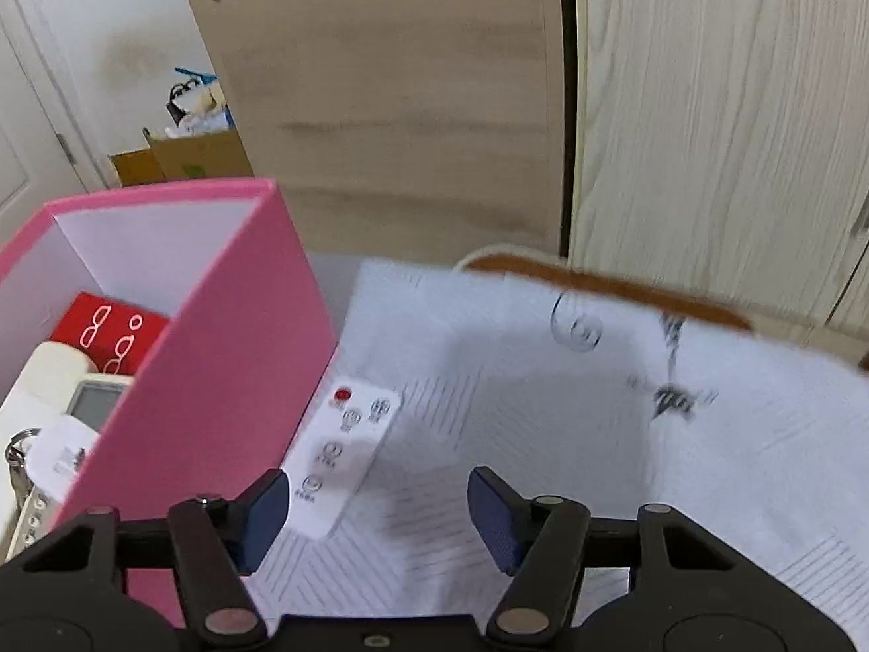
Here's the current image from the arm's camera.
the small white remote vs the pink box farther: the small white remote
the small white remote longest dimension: 8.6 centimetres
